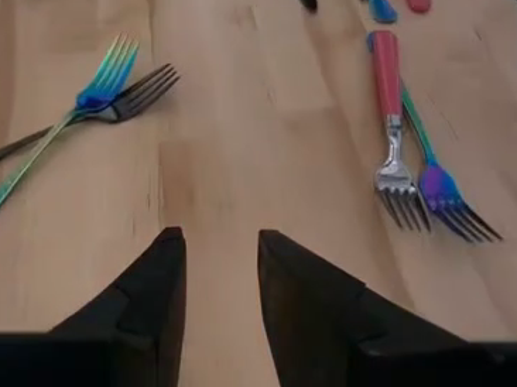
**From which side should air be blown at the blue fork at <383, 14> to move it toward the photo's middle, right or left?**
right

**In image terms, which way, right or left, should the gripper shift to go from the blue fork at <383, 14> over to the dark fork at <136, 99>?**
left

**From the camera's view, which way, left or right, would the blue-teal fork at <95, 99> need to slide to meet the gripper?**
right

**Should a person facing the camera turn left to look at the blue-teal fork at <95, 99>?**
no

